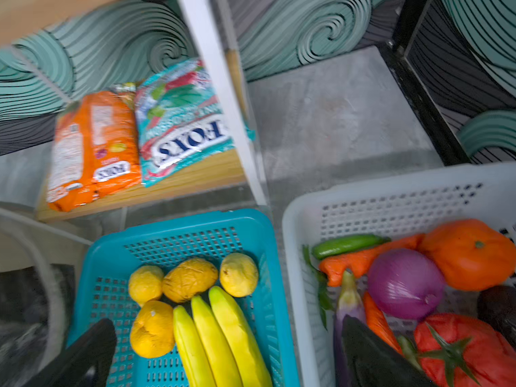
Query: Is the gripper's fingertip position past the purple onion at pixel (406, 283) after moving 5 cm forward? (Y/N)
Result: N
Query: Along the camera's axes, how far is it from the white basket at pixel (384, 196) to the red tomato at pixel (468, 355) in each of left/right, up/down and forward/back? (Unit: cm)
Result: right: 4.1, then down: 13.5, then back: 5.2
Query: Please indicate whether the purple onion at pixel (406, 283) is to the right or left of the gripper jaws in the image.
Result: right
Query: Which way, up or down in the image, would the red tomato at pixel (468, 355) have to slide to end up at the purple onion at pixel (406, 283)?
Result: up
